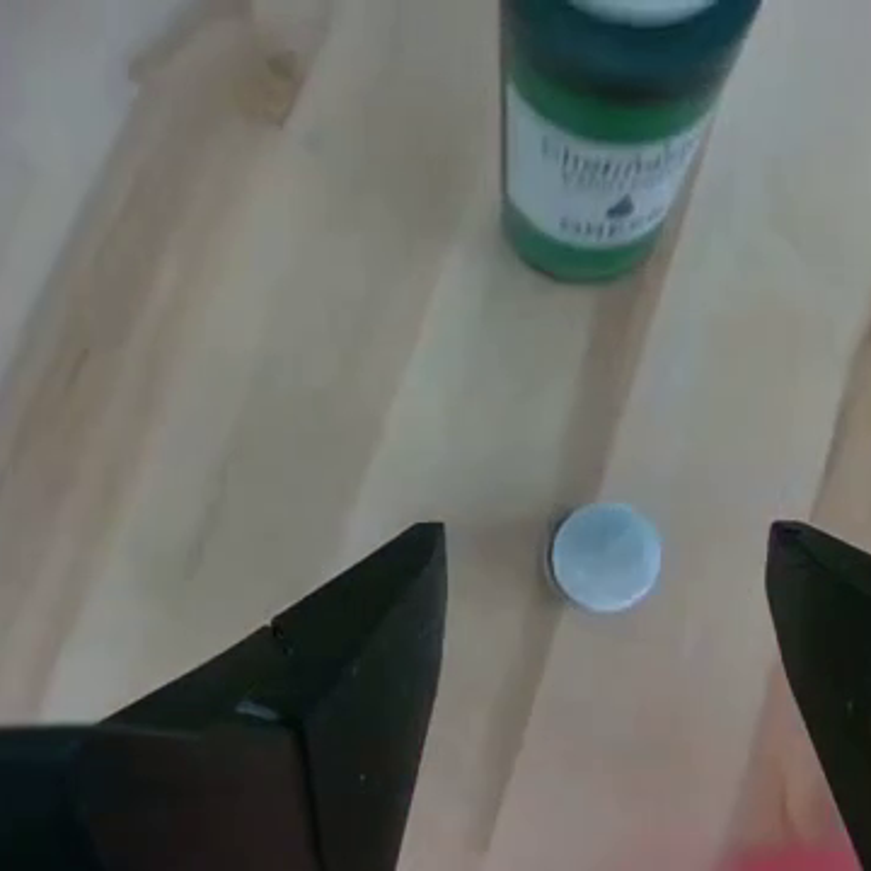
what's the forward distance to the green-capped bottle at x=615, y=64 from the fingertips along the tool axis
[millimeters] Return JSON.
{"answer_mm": 13}
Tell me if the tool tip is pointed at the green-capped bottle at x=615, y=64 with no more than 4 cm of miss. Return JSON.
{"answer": false}
